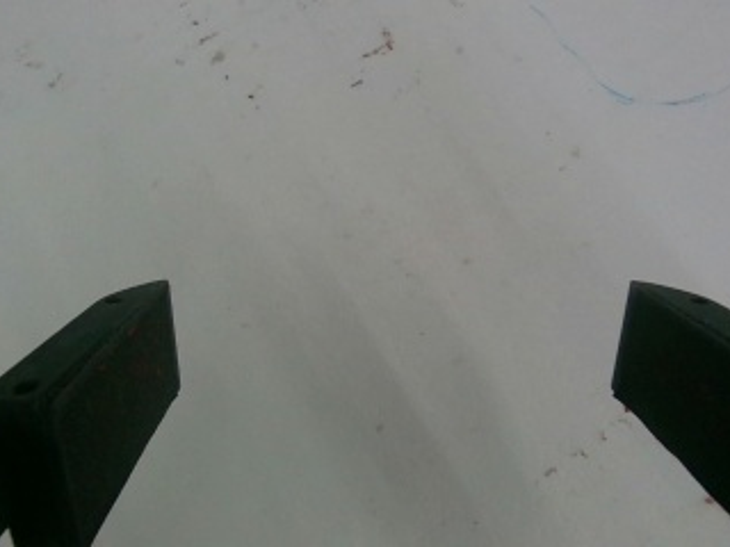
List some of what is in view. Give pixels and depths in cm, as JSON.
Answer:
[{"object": "white mat", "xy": [357, 172], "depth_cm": 18.6}]

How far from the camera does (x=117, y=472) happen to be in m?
0.072

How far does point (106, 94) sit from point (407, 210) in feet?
0.426

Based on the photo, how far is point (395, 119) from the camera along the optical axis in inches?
7.45

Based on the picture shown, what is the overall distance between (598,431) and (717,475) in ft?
0.319

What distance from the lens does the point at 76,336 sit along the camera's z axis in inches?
2.81

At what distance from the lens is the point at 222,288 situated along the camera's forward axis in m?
0.179

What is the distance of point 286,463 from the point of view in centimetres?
16.7

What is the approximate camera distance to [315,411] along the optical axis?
6.71 inches

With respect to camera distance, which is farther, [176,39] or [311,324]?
[176,39]

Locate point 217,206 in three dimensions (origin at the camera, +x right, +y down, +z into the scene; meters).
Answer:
(-0.056, -0.025, 0.185)

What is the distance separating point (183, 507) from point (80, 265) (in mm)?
96

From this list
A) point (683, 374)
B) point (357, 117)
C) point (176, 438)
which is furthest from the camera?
point (357, 117)

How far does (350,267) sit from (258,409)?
59mm

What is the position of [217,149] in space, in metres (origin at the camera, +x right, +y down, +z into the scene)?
(-0.057, -0.048, 0.189)

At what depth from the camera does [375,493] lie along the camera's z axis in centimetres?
16.5

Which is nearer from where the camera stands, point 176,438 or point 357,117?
point 176,438

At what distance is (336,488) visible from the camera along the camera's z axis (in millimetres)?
165
